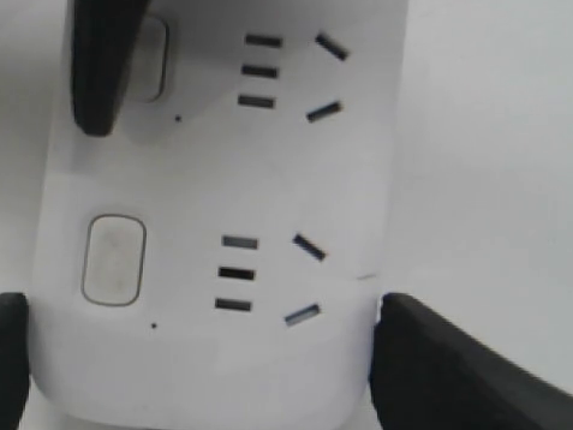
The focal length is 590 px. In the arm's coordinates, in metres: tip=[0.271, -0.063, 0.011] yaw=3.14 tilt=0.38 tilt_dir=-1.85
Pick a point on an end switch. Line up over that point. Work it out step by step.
End switch: at (114, 260)
Where the gripper would land: (207, 360)
Error right in the image ≈ -0.019 m
Error up in the image ≈ 0.021 m
Image right, in the arm's axes = (cos(yaw), sin(yaw)) = (cos(3.14), sin(3.14)) = (-1.000, 0.002)
Image up, in the arm's axes = (-sin(yaw), cos(yaw)) = (-0.002, -1.000)
Move = error right × image right + error up × image up = -0.019 × (-1.000, 0.002) + 0.021 × (-0.002, -1.000) = (0.019, -0.021) m
New position = tip + move = (0.271, -0.063) + (0.019, -0.021) = (0.290, -0.084) m
Distance to move = √(0.019² + (-0.021)²) = 0.028 m
Lined up before moving (within 0.02 m)? 0.028 ≥ 0.02, so no
